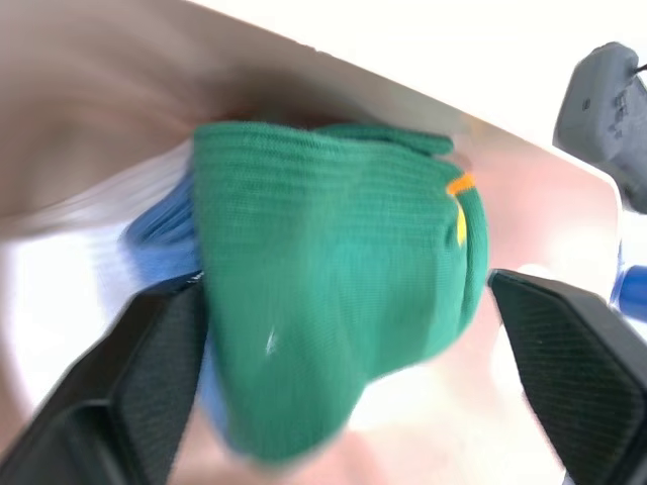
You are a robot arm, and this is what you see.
Does the camera see point (234, 337) from a shorter distance than point (446, 150)?

Yes.

What is the depth value of point (537, 408)? Give it in mm. Tell me briefly.

Measured from the camera, point (537, 408) is 82 mm away.

From the camera, how far is point (286, 180)? Give it in mm. Tell me briefly.

The picture puts point (286, 180) at a depth of 84 mm.

Can you tell how far point (255, 314) is from the camera? Give it in mm. Tell me briefly.

In camera coordinates, point (255, 314) has a depth of 90 mm.

Checking: how far is point (185, 408) from my camera right now? Give it in mm. Tell me briefly.

The distance from the camera to point (185, 408) is 77 mm.

Please estimate how far point (255, 314) lies from point (446, 150). Give it in mm. Tell me briefly.

The distance from point (255, 314) to point (446, 150) is 79 mm.

Could you work out the distance between point (234, 337) and point (185, 408)? Give it in mm. Use a full sentence.

The segment joining point (234, 337) and point (185, 408) has a length of 17 mm.

what is distance between point (497, 304) and point (537, 408)
Give it in mm. Use a full sentence.

The actual distance between point (497, 304) and point (537, 408) is close to 26 mm.

